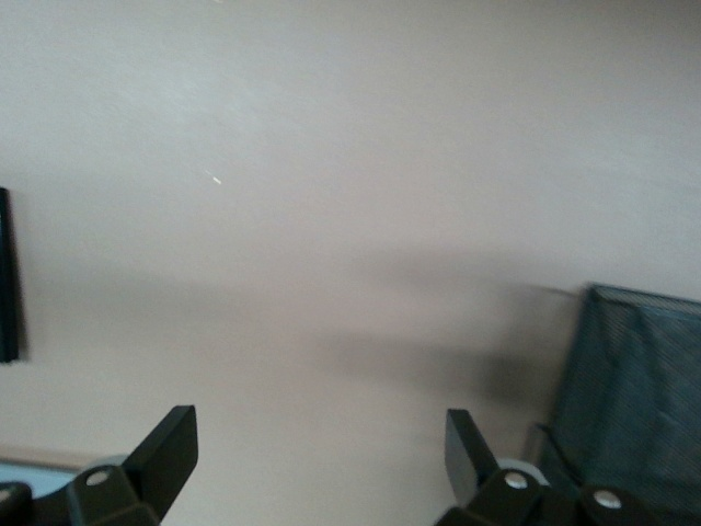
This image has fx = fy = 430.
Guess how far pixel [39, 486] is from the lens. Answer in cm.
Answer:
40.0 cm
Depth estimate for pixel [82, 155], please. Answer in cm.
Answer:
34.6 cm
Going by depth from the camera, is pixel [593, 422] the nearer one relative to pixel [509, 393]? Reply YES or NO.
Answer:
YES
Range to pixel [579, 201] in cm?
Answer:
33.8 cm
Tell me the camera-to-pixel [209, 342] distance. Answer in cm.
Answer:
37.4 cm
